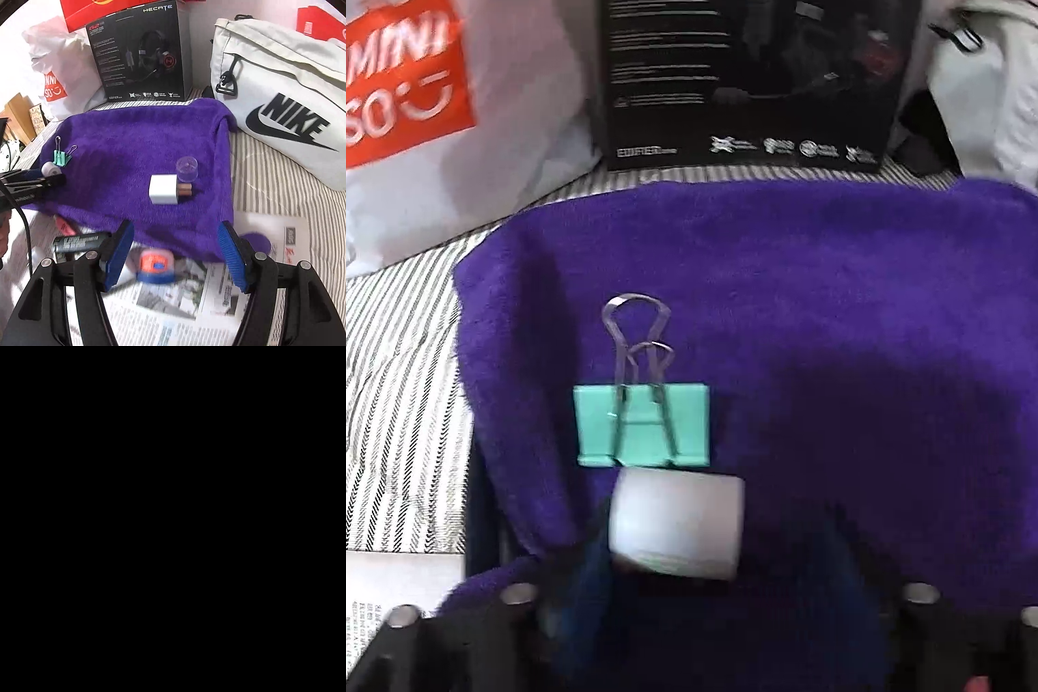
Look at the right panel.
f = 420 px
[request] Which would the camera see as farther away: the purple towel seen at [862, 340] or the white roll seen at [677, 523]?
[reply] The purple towel.
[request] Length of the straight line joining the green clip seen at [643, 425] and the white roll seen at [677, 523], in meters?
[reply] 0.039 meters.
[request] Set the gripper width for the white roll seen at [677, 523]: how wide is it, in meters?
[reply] 0.034 meters.
